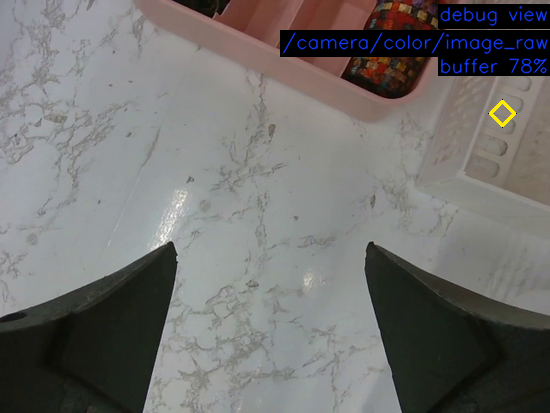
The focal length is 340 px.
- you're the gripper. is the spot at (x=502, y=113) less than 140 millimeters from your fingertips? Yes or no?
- No
